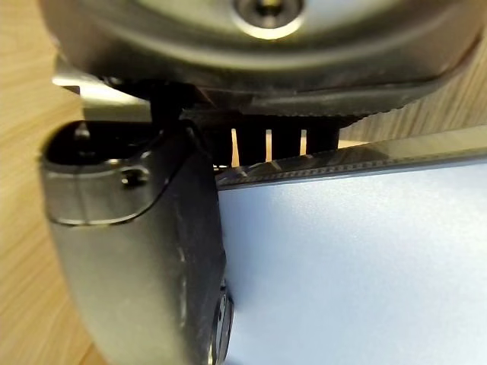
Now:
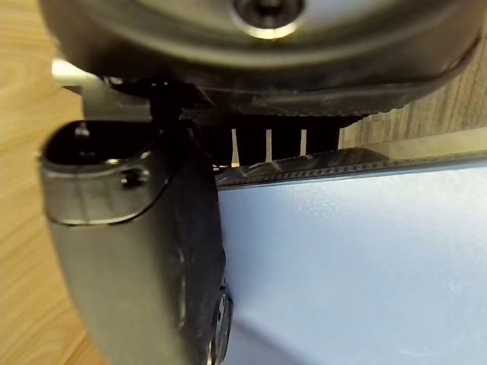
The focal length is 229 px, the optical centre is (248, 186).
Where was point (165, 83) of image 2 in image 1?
on the gripper
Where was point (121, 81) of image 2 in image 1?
on the gripper
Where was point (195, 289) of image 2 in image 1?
on the gripper
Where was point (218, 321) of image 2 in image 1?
on the gripper
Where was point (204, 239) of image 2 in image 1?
on the gripper
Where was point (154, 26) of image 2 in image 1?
on the gripper
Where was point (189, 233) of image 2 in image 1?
on the gripper
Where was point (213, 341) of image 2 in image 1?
on the gripper
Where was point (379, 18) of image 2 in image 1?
on the gripper
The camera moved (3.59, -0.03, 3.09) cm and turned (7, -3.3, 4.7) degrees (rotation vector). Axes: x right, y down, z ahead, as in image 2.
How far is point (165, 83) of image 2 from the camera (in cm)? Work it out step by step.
In image 1: it moves with the camera, so can't triangulate
Depth by eye ≈ 5.2 cm
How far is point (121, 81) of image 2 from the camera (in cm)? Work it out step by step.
In image 1: it moves with the camera, so can't triangulate
Depth by eye ≈ 5.1 cm
